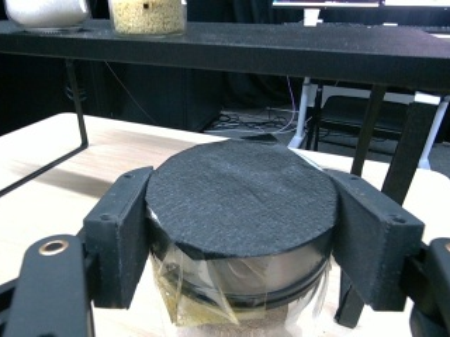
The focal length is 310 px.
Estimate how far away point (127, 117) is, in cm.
194.1
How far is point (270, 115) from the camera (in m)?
2.40
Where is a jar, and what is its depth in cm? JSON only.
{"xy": [141, 17], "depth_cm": 21.2}
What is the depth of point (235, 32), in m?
0.26
